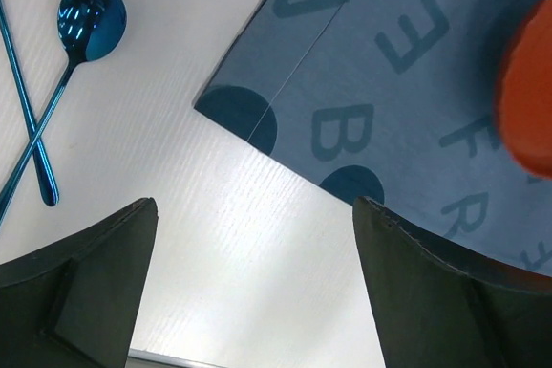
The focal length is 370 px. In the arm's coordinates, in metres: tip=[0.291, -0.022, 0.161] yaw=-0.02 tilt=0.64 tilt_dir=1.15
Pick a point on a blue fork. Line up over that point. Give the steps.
Blue fork: at (9, 53)
Where the gripper would land: (202, 130)
Gap right in the image ≈ -0.122 m
Gap up in the image ≈ 0.060 m
Image right, in the arm's axes = (cos(yaw), sin(yaw)) = (cos(-0.02), sin(-0.02)) = (1.000, -0.020)
Image up, in the arm's axes = (-sin(yaw), cos(yaw)) = (0.020, 1.000)
Move = gap right × image right + gap up × image up = -0.122 × (1.000, -0.020) + 0.060 × (0.020, 1.000) = (-0.121, 0.062) m
New position = tip + move = (0.291, -0.022) + (-0.121, 0.062) = (0.170, 0.040) m
Length of the move = √((-0.121)² + 0.062²) = 0.136 m
Lined up before the move (within 0.02 m)? 0.136 ≥ 0.02, so no
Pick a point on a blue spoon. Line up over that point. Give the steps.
Blue spoon: at (84, 23)
Where the gripper would land: (202, 130)
Gap right in the image ≈ -0.072 m
Gap up in the image ≈ 0.077 m
Image right, in the arm's axes = (cos(yaw), sin(yaw)) = (cos(-0.02), sin(-0.02)) = (1.000, -0.020)
Image up, in the arm's axes = (-sin(yaw), cos(yaw)) = (0.020, 1.000)
Move = gap right × image right + gap up × image up = -0.072 × (1.000, -0.020) + 0.077 × (0.020, 1.000) = (-0.070, 0.078) m
New position = tip + move = (0.291, -0.022) + (-0.070, 0.078) = (0.221, 0.056) m
Length of the move = √((-0.070)² + 0.078²) = 0.105 m
Lined up before the move (within 0.02 m)? 0.105 ≥ 0.02, so no
